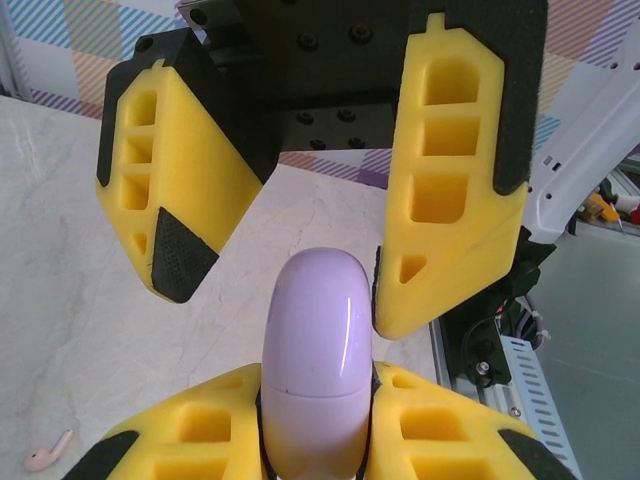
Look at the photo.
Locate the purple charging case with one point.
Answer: (312,331)
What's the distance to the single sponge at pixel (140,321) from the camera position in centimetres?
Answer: single sponge not found
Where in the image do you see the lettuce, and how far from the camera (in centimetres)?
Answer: no lettuce in view
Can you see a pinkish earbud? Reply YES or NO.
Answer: YES
